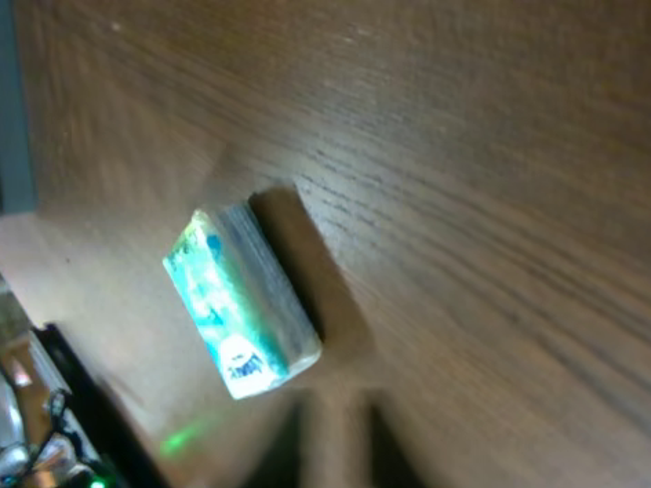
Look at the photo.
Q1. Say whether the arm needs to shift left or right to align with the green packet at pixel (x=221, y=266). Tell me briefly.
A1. Left!

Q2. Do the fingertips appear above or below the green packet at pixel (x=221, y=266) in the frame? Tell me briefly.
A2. The fingertips appear below the green packet at pixel (x=221, y=266) in the frame.

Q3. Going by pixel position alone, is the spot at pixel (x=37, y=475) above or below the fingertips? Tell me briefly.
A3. In the photo, the spot at pixel (x=37, y=475) is below the fingertips.

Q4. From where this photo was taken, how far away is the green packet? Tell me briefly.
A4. Close to 17.8 cm.

